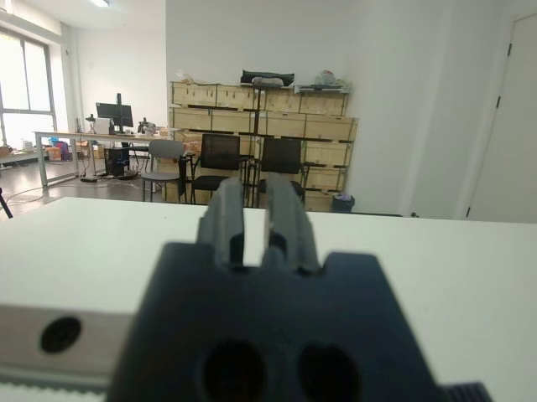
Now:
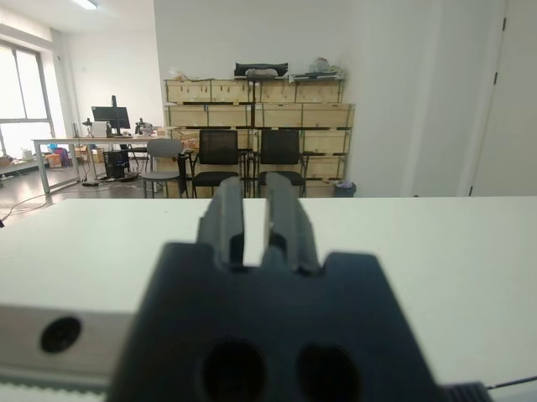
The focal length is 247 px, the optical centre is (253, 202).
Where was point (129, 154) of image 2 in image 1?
[130, 152]
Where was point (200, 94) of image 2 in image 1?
[206, 98]
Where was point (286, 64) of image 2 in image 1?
[292, 75]
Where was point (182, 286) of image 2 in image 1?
on the gripper
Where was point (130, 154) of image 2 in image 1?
[131, 152]
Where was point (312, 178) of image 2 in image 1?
[311, 189]
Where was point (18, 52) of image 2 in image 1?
[26, 43]
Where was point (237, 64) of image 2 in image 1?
[244, 72]
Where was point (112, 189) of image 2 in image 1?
[111, 186]
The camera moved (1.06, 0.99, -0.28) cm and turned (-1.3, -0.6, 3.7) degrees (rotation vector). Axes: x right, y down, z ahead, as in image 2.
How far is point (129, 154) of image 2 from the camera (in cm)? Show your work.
Same point in image 1: (130, 152)
Lens distortion: small
Without the rotation = (130, 152) rotated by (1.3, 0.6, -3.7) degrees = (130, 154)
Shift in x = 130 − 129 = 1 px, too small to triangulate
Depth by eye ≈ 404.8 cm
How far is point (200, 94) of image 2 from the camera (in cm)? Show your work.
Same point in image 1: (206, 98)
Lens distortion: small
Without the rotation = (206, 98) rotated by (1.3, 0.6, -3.7) degrees = (201, 95)
Shift in x = 201 − 200 = 1 px, too small to triangulate
Depth by eye ≈ 284.6 cm
